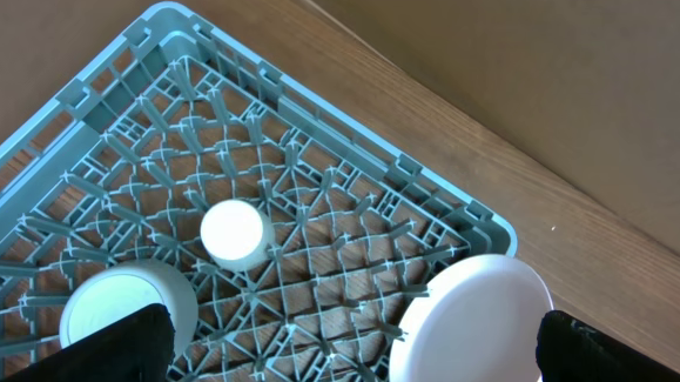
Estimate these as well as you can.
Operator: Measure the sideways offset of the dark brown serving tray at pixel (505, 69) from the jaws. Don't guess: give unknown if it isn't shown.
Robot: unknown
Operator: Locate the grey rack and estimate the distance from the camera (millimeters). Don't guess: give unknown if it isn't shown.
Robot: (331, 189), 496 millimeters
